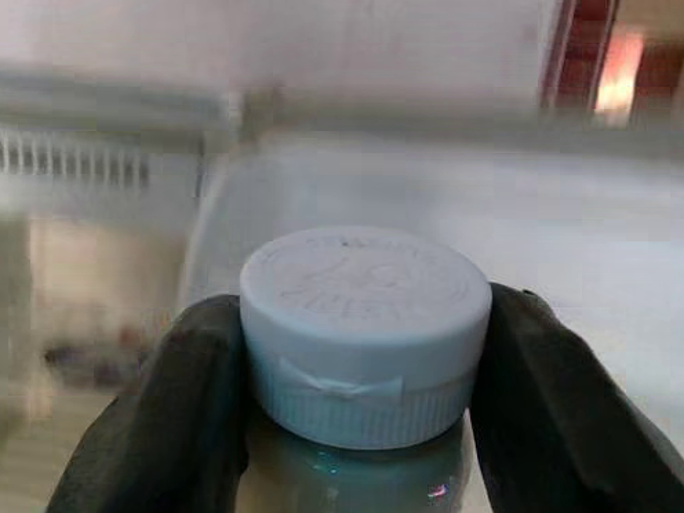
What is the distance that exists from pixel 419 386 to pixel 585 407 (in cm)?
2.0

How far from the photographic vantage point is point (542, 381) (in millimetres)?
69

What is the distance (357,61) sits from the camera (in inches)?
31.95

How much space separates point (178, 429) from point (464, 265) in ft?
0.176

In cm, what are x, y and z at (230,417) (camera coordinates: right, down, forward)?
(-1.5, 2.1, 7.1)

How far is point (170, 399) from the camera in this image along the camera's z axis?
64 millimetres

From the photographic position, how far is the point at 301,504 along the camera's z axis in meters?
0.079

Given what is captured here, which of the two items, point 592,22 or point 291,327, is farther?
point 592,22

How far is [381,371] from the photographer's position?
0.071 meters

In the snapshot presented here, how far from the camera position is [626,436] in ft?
0.201

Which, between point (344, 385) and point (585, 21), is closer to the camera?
point (344, 385)

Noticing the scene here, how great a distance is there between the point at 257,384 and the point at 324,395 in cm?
1.1

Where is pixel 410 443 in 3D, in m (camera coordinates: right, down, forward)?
(0.009, 0.026, 0.076)

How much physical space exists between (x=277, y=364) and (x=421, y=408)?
0.020 meters

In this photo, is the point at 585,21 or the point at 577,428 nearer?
the point at 577,428

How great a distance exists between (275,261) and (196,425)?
0.117ft

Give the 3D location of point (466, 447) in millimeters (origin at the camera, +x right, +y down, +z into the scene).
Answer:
(19, 30, 87)

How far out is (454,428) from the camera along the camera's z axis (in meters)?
0.083

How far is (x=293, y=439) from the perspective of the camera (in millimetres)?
77

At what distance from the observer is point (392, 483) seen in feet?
0.256

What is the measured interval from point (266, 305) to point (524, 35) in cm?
82.6
